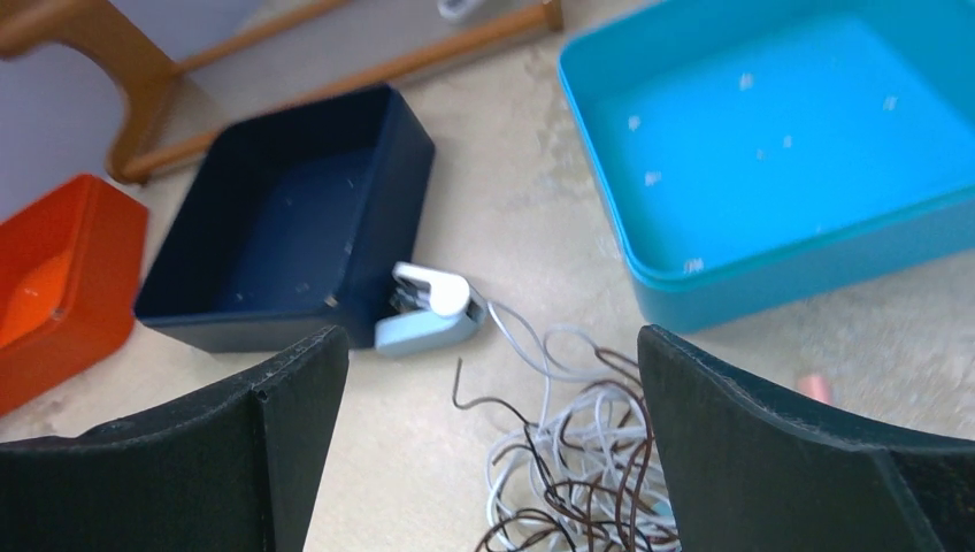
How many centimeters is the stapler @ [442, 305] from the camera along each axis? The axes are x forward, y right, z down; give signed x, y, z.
(28.9, -3.2, 1.2)
